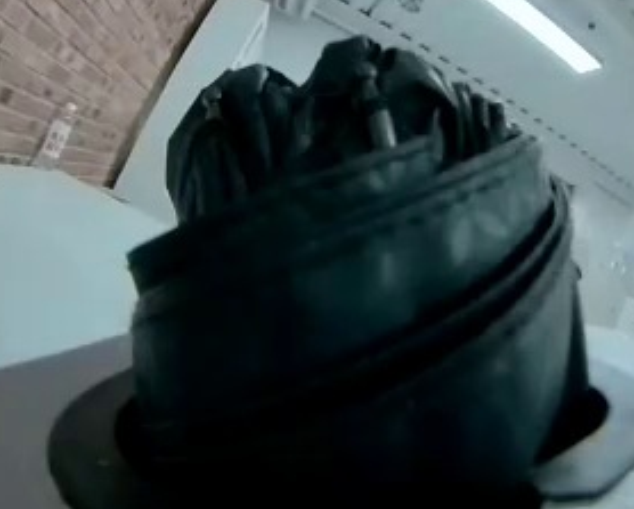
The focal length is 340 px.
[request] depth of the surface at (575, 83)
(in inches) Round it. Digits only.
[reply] 92
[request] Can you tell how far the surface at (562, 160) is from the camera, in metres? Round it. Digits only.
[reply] 3.51
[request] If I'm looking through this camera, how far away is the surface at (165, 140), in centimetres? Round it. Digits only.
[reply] 164
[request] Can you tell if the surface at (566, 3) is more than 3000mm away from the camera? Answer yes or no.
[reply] no
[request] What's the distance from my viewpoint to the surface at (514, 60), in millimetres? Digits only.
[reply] 2486
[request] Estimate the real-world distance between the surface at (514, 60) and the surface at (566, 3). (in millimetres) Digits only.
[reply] 952
